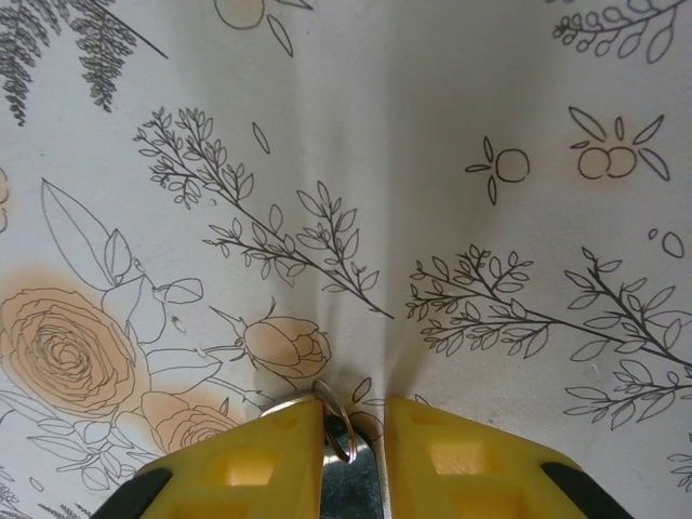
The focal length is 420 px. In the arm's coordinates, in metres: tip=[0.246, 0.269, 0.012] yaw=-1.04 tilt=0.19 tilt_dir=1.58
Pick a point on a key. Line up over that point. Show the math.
Key: at (353, 480)
Where the gripper would land: (355, 415)
Error right in the picture ≈ -0.001 m
Error up in the picture ≈ -0.017 m
Picture right, in the arm's axes = (cos(yaw), sin(yaw)) = (cos(-1.04), sin(-1.04)) = (0.506, -0.862)
Picture up, in the arm's axes = (-sin(yaw), cos(yaw)) = (0.862, 0.506)
Move = error right · picture right + error up · picture up = -0.001 · (0.506, -0.862) + (-0.017) · (0.862, 0.506) = (-0.015, -0.008) m
Goal = tip + move = (0.246, 0.269) + (-0.015, -0.008) = (0.231, 0.261) m
Length of the move = √((-0.015)² + (-0.008)²) = 0.017 m
Already lined up (within 0.02 m)? 0.017 < 0.02, so yes
